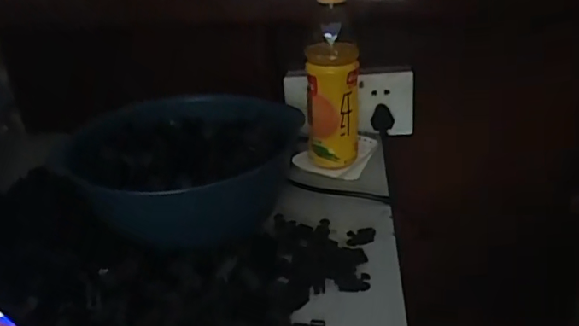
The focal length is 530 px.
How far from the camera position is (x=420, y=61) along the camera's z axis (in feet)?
2.541

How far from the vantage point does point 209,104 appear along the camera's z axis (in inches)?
22.37

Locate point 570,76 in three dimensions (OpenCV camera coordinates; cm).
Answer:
(42.5, -13.1, 79.5)

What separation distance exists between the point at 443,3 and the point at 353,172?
22.9 centimetres

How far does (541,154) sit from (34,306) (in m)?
0.817

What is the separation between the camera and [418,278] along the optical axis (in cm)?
70.1

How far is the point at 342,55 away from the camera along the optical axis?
21.77 inches

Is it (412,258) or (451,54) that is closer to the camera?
(412,258)

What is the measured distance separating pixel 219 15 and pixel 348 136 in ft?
0.651

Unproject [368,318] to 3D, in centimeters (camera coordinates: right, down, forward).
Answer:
(6.1, 12.1, 40.7)

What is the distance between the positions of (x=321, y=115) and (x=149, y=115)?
18.7 centimetres

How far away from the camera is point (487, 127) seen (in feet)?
2.983

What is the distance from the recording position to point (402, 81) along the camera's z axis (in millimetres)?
681

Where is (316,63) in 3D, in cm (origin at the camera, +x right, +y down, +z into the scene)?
(2.8, -10.5, 55.6)

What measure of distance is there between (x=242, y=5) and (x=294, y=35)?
0.068 metres

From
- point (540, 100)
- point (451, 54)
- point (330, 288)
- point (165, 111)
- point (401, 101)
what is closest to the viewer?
point (330, 288)

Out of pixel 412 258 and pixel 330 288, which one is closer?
pixel 330 288

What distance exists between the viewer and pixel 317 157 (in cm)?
60.8

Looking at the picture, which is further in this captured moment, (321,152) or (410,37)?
(410,37)

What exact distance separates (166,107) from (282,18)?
15.8cm

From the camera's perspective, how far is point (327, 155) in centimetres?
60.3

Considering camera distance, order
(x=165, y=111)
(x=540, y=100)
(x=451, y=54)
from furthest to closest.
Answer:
(x=540, y=100) > (x=451, y=54) > (x=165, y=111)

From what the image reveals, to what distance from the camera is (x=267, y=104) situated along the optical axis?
549 mm
